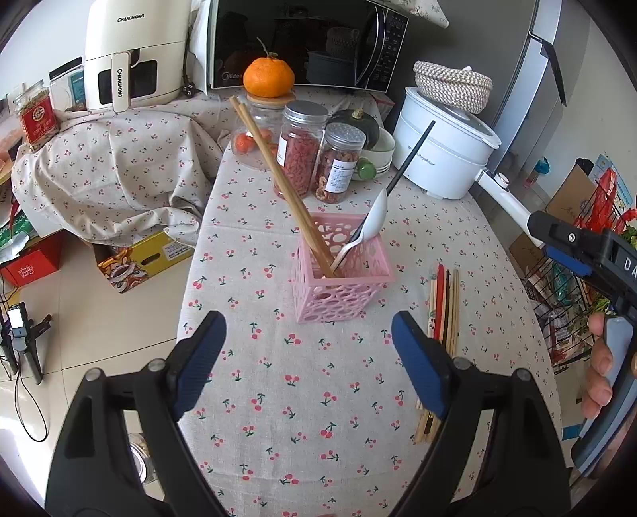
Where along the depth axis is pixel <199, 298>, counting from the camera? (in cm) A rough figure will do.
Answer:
25 centimetres or so.
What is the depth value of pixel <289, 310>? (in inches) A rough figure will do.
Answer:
Pixel <289, 310> sits about 11 inches away.
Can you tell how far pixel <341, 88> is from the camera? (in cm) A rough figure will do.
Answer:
The camera is 54 centimetres from pixel <341, 88>.
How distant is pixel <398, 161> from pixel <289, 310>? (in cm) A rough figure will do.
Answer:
Best guess: 39 centimetres.
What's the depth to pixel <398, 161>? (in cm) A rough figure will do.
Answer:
47 centimetres.
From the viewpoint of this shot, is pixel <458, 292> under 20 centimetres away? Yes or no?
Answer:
No
